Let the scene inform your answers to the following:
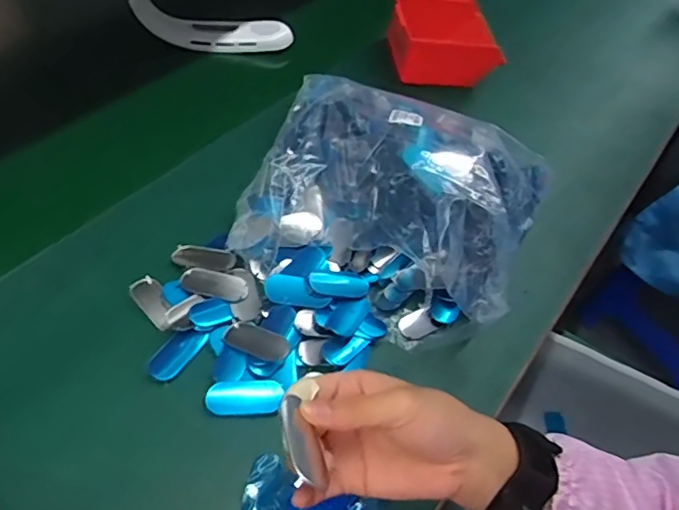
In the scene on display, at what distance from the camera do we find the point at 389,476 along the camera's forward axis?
1.130ft

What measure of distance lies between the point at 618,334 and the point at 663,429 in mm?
626

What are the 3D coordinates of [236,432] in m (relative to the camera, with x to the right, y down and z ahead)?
(-0.079, 0.136, 0.441)

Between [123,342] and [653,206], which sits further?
[653,206]

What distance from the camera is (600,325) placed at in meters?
1.283

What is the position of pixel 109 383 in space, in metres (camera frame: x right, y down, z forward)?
(-0.174, 0.098, 0.437)

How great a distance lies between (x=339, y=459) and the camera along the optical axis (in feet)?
1.147

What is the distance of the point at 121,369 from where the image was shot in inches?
17.38

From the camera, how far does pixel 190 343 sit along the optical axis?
0.475 m

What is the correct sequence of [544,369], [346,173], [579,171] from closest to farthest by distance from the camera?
[346,173] < [579,171] < [544,369]

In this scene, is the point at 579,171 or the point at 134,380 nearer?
the point at 134,380

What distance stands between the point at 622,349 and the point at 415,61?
914mm

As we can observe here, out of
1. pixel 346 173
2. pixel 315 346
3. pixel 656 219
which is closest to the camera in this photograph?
pixel 315 346

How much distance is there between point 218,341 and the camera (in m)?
0.476

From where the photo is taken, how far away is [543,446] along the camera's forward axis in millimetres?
365

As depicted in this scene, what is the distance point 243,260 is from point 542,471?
29.5 cm

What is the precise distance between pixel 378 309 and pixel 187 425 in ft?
0.611

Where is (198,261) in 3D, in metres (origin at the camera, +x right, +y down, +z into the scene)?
(-0.125, 0.006, 0.512)

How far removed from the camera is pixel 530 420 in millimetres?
805

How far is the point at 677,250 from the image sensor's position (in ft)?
3.518

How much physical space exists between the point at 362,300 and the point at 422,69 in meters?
0.350

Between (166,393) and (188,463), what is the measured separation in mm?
54

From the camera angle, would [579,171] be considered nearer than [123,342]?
No
